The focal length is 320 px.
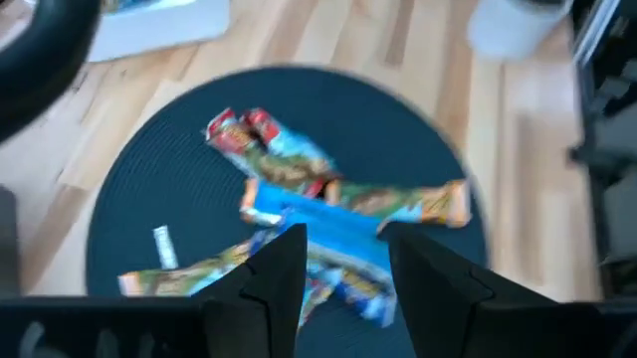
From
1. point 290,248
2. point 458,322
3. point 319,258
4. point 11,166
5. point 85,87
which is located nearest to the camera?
point 458,322

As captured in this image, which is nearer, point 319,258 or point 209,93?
point 319,258

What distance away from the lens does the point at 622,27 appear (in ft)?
1.49

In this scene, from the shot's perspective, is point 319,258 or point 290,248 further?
point 319,258

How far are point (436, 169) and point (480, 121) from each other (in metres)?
0.10

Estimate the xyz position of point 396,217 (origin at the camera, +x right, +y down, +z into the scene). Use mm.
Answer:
(71, 33, 303)

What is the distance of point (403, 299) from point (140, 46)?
1.343ft

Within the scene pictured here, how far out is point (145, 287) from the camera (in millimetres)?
255

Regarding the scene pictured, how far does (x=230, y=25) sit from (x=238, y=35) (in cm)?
2.0

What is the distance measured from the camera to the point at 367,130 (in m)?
0.36

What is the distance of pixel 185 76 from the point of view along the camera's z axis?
0.37 meters

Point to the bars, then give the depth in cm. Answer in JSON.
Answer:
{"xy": [328, 199], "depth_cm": 30.8}

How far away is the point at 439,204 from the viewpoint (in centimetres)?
31.0

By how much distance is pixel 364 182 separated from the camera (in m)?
0.34

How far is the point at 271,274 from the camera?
0.225ft

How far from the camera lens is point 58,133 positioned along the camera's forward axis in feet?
1.07

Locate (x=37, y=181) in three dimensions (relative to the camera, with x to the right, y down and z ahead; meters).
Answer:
(-0.271, -0.001, 0.304)

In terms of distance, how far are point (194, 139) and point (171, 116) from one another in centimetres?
3.9
